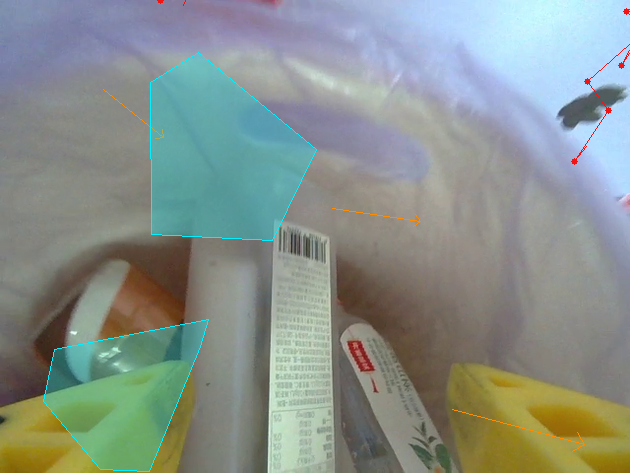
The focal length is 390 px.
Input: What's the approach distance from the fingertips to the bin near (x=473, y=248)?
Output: 8.2cm.
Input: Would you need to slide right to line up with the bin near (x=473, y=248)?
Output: Yes.
